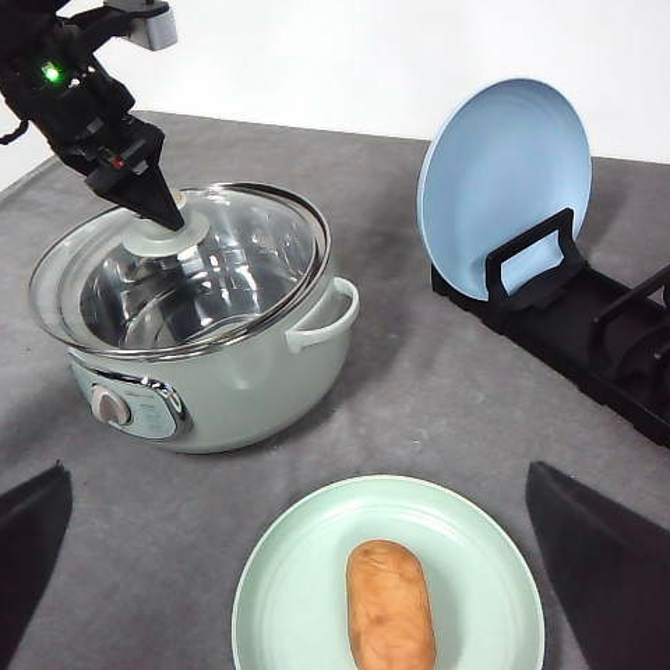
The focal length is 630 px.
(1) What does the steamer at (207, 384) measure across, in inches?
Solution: The true width of the steamer at (207, 384) is 9.1 in.
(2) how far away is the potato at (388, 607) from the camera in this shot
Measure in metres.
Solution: In camera coordinates, the potato at (388, 607) has a depth of 0.393 m.
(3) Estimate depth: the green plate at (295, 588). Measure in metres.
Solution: From the viewpoint of this photo, the green plate at (295, 588) is 0.452 m away.
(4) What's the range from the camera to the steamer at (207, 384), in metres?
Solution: The estimated depth of the steamer at (207, 384) from the camera is 0.473 m.
